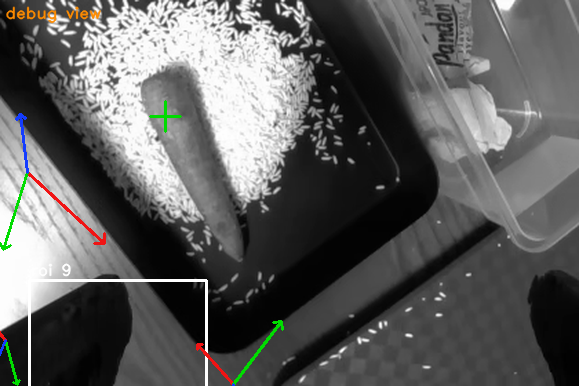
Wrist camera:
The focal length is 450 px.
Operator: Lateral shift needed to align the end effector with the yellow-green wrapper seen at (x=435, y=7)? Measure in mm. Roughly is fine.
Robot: 70 millimeters to the right.
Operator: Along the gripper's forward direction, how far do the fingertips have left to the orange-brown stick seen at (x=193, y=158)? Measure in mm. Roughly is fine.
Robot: 164 millimeters.
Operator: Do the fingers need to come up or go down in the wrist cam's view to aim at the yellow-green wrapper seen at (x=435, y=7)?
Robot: Up.
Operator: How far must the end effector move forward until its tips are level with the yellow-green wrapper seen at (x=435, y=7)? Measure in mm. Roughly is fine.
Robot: 225 millimeters.
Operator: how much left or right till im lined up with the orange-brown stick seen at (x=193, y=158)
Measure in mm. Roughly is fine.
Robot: 79 millimeters to the left.
